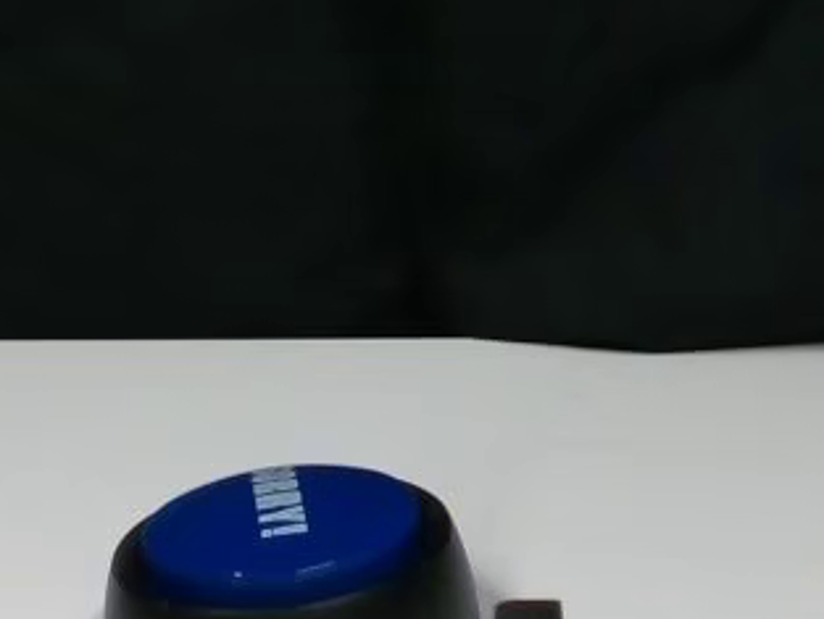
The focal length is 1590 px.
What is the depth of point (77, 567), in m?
0.435
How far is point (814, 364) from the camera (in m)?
0.547
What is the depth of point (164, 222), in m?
0.612
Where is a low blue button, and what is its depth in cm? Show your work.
Location: (280, 536)
Endpoints: (140, 537), (417, 537)
Size in the image = 417 - 140 = 277 px
Physical size ≈ 6.4 cm
Depth = focal length * physical size / size in the image = 1590 * 6.4 / 277 = 36.7 cm
